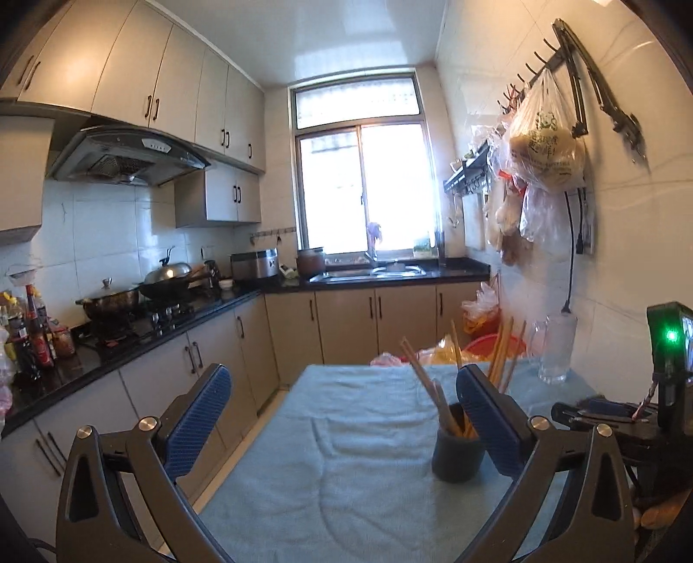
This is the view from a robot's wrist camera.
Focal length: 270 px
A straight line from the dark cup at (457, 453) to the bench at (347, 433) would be 0.2 meters long.
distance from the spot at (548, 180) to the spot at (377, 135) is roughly 1.8 meters
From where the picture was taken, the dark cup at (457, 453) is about 0.3 meters away.
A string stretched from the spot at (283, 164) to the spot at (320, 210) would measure 0.5 meters.
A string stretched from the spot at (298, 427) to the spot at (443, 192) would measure 2.0 meters.
